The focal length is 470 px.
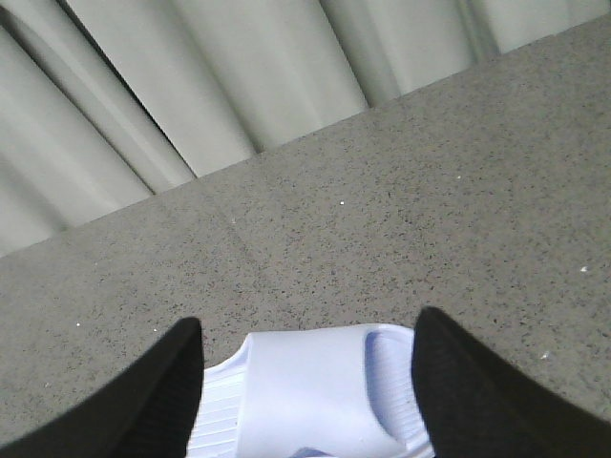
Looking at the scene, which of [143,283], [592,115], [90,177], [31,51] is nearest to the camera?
[592,115]

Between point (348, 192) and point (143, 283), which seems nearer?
point (348, 192)

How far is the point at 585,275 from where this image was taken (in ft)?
1.015

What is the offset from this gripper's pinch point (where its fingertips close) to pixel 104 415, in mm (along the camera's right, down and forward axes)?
(-32, -1, -44)

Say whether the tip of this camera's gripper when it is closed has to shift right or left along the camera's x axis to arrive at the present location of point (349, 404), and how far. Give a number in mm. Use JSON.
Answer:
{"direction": "right", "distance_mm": 22}

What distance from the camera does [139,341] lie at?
45.9 centimetres

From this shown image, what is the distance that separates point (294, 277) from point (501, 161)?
0.215 m

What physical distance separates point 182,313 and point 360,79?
36.0 centimetres

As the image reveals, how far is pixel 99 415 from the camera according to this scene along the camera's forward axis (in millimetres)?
73

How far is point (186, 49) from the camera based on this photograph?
567 millimetres

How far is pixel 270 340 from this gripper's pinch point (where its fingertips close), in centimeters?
20.4

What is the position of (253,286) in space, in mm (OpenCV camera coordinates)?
(-53, 64, 445)

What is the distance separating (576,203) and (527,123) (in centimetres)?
12.2

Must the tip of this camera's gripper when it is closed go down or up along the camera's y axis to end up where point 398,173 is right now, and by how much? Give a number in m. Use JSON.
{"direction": "up", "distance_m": 0.079}

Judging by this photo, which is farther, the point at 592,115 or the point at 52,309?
the point at 52,309

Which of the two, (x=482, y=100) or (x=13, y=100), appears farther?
(x=13, y=100)

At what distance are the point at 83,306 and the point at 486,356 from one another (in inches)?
21.87

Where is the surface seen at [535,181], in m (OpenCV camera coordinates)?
(0.187, -0.031, 0.389)

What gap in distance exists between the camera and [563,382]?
267mm

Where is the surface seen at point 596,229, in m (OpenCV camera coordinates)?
(0.201, 0.007, 0.331)

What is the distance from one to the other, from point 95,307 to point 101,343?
65mm

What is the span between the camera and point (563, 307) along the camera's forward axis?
0.982 ft

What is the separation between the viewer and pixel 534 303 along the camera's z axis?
1.017 ft

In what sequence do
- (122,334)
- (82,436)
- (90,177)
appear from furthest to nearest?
1. (90,177)
2. (122,334)
3. (82,436)

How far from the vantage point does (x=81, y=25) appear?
1.809 feet

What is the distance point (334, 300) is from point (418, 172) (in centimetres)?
16.2

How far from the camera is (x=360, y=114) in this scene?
0.603 metres
